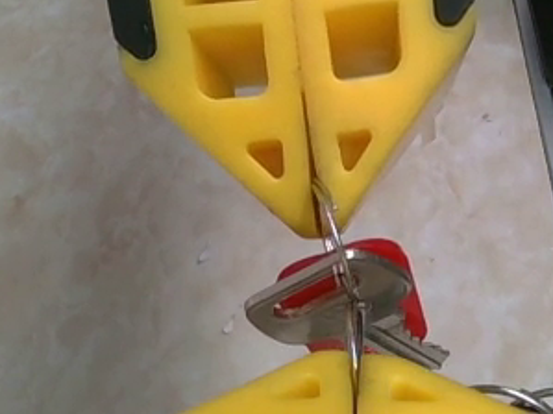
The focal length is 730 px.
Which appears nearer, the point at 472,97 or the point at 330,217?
the point at 330,217

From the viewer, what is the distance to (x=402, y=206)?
0.443 meters

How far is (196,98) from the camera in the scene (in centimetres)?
10.5

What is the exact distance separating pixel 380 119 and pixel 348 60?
14 mm

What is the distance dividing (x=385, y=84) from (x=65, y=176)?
1.503ft

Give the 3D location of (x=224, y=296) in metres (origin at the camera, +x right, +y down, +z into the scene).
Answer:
(-0.030, 0.052, 0.447)

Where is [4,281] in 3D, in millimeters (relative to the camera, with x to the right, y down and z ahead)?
(-175, 47, 499)

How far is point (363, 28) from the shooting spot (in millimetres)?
105

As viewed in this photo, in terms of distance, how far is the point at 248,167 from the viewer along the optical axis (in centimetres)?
10.6

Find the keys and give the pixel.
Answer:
[354, 298]

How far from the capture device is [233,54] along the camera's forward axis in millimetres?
110

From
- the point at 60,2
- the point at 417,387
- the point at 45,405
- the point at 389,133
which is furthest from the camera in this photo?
the point at 60,2

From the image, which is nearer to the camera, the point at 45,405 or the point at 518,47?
the point at 45,405

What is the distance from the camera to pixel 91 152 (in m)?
0.535

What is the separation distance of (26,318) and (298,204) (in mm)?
410

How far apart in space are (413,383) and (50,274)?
437mm

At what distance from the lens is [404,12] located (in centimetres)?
9.9

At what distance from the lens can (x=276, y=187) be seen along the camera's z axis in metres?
0.106
